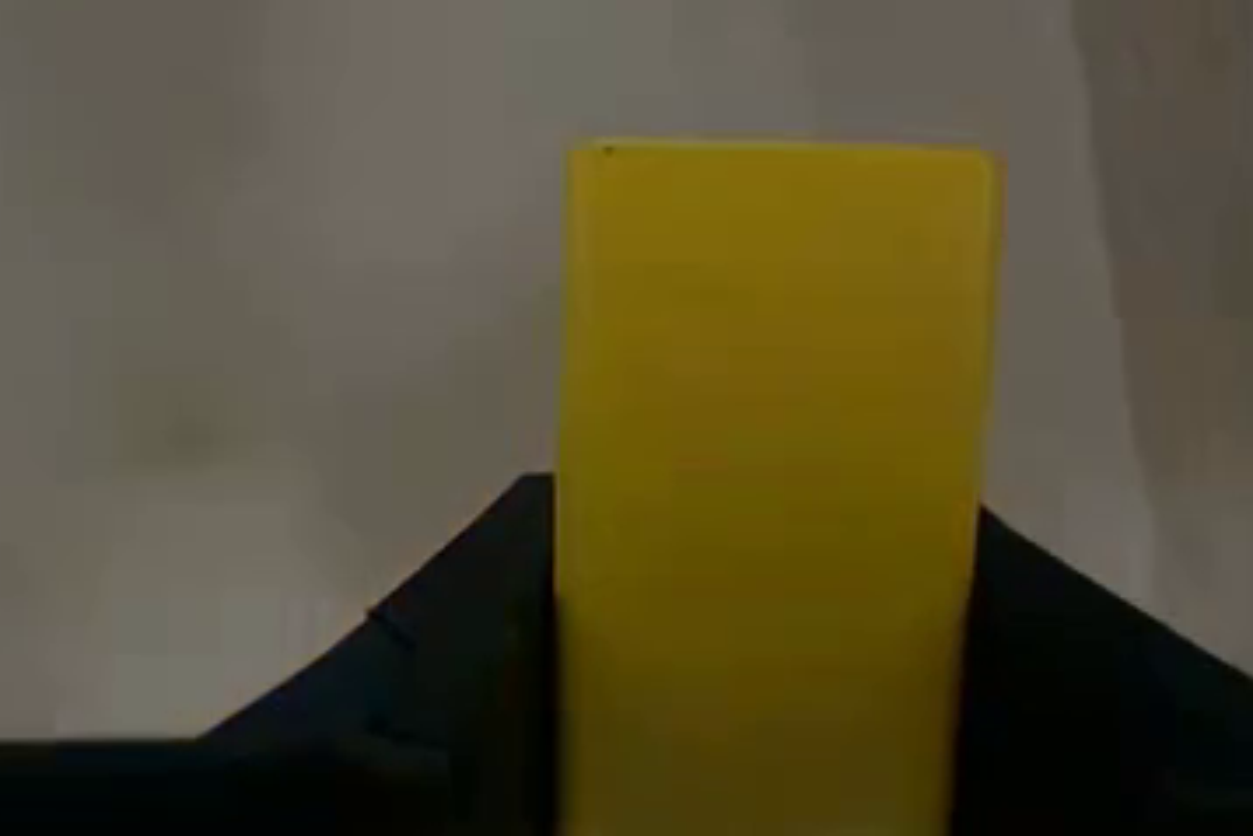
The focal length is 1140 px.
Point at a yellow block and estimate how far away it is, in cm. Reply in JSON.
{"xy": [782, 264], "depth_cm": 7.9}
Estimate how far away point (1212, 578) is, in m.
0.181
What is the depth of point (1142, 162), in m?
0.181
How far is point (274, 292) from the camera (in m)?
0.180
